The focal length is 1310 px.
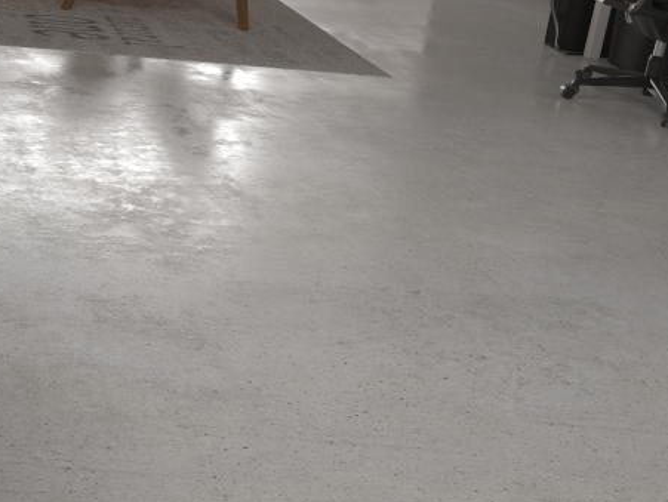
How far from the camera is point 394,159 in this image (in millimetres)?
4305

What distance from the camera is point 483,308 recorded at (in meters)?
3.17

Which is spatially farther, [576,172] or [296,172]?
[576,172]

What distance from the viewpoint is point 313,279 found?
316 centimetres

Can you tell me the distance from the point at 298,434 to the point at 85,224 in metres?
1.07

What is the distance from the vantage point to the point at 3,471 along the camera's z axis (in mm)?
2097

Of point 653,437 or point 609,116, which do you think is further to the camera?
point 609,116

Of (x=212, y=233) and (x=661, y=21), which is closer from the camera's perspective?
(x=212, y=233)

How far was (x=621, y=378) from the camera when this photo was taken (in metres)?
2.92

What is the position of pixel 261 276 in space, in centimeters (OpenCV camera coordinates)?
(-17, 6, 312)

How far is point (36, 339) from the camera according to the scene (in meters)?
2.57

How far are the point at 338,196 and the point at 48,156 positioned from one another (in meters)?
0.85

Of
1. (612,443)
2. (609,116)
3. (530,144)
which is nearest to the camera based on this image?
(612,443)

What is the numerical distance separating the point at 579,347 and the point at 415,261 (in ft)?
1.73

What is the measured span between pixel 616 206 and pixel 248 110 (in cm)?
129

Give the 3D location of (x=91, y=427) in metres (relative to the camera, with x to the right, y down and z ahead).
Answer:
(-0.43, 0.31, 2.29)

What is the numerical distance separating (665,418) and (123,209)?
4.71 feet

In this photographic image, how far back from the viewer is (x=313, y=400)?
100 inches

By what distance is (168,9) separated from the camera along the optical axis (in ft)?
20.3

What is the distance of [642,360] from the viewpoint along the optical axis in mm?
3042

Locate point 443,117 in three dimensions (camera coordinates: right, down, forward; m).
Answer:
(0.41, -0.50, 4.98)

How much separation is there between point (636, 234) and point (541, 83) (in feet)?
6.79

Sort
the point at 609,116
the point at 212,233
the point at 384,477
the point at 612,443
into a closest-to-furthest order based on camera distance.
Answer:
the point at 384,477, the point at 612,443, the point at 212,233, the point at 609,116
